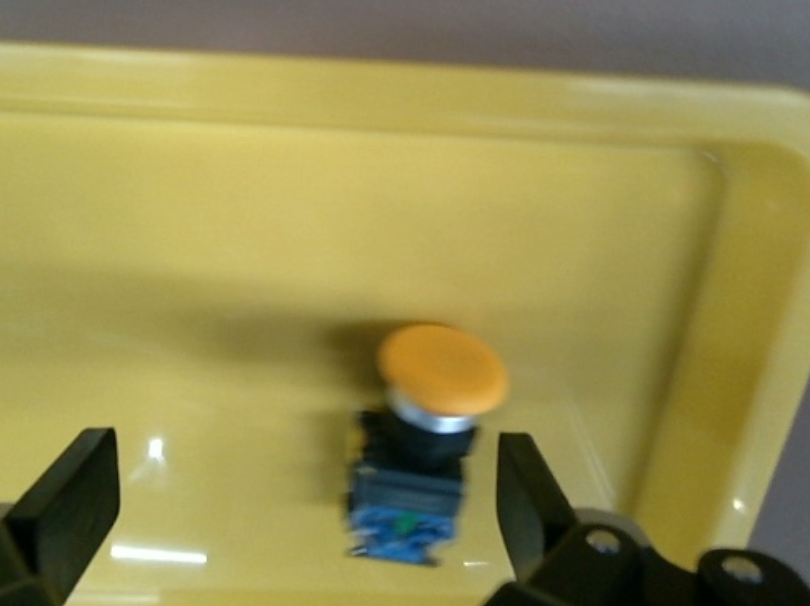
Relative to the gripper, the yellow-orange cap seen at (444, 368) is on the right.
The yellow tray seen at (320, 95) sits 9 cm from the gripper's fingertips.
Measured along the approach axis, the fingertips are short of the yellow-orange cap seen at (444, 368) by 4 cm.
